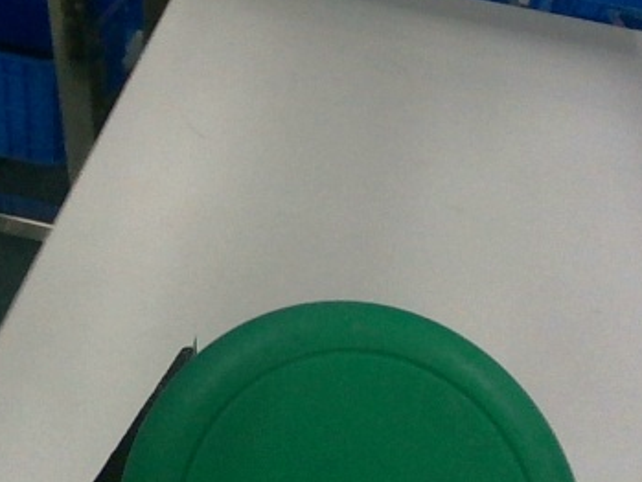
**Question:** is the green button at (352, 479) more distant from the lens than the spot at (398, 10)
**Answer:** No.

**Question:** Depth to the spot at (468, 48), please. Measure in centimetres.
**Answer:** Around 51.5 centimetres.

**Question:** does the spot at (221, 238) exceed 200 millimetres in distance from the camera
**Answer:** Yes.

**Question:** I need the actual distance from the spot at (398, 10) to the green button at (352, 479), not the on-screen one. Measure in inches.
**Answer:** Around 19.9 inches.

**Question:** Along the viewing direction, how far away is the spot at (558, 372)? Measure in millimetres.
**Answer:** Around 355 millimetres.

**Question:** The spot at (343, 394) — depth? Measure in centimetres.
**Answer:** Around 6.9 centimetres.

